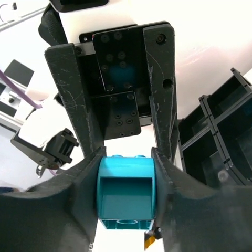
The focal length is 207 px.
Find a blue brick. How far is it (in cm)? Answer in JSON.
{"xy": [124, 197], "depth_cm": 11.1}
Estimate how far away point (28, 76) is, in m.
1.019
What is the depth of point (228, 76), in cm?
69.1
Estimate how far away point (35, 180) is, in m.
2.747
